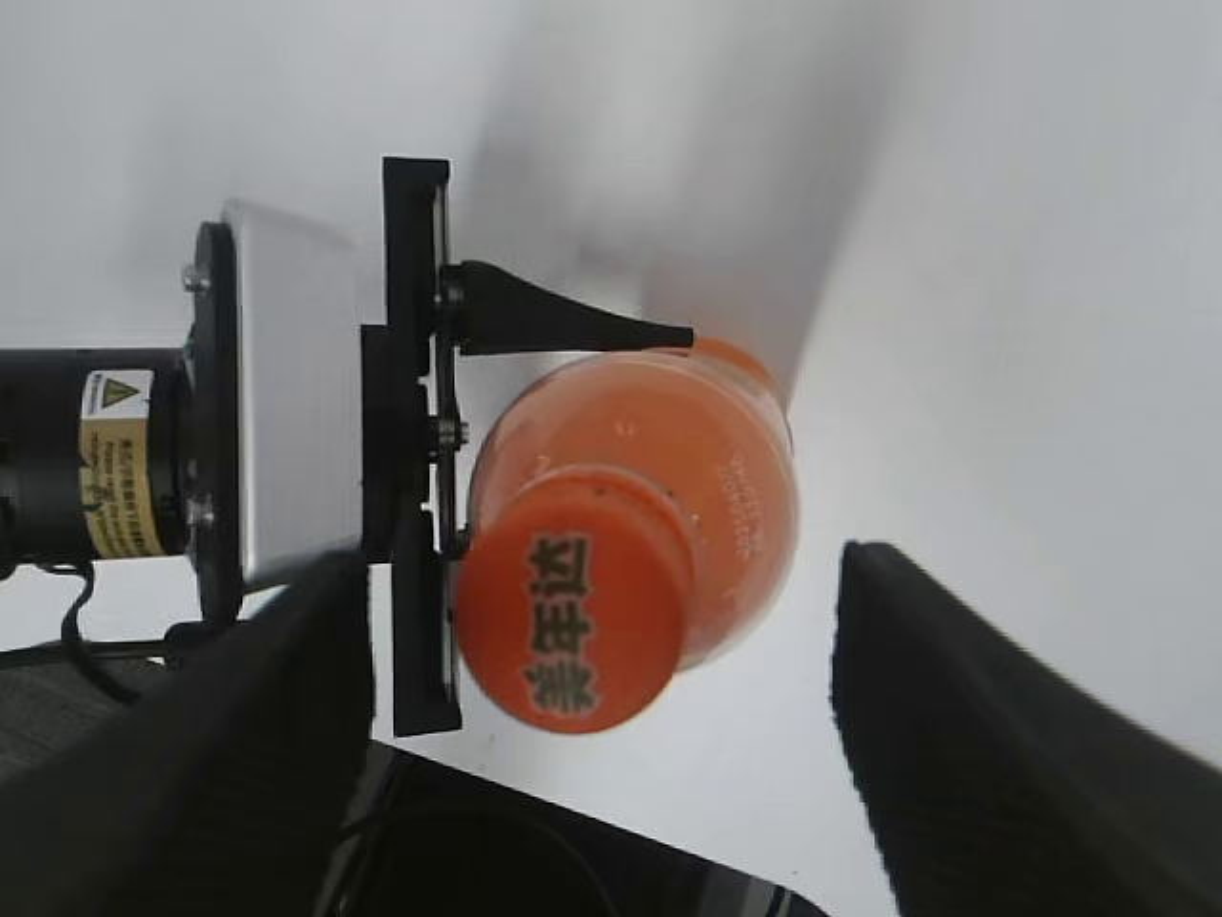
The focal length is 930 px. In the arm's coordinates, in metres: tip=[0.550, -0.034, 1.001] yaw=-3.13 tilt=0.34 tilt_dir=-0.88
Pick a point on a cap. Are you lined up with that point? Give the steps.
Cap: at (571, 627)
Where the gripper would land: (606, 620)
Error right in the image ≈ -0.002 m
Error up in the image ≈ 0.002 m
Image right, in the arm's axes = (cos(yaw), sin(yaw)) = (cos(-3.13), sin(-3.13)) = (-1.000, -0.012)
Image up, in the arm's axes = (-sin(yaw), cos(yaw)) = (0.012, -1.000)
Move = error right × image right + error up × image up = -0.002 × (-1.000, -0.012) + 0.002 × (0.012, -1.000) = (0.002, -0.002) m
Goal = tip + move = (0.550, -0.034) + (0.002, -0.002) = (0.552, -0.036) m
Length of the move = √(0.002² + (-0.002)²) = 0.003 m
Lined up (within 0.02 m)? 0.003 < 0.02, so yes
